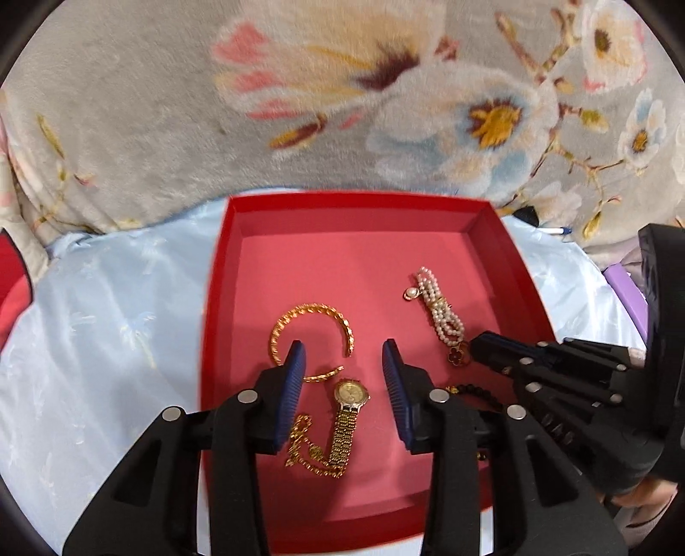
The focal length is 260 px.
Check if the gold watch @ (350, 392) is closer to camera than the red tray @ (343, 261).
yes
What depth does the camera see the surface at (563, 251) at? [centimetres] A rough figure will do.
The depth is 28 cm.
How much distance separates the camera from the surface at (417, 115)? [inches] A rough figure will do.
I'd say 8 in.
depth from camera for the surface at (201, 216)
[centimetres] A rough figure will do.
About 26 cm.
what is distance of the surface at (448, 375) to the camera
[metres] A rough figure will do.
About 0.18 m from the camera.
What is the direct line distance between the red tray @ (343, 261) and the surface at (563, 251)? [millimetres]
~318 mm
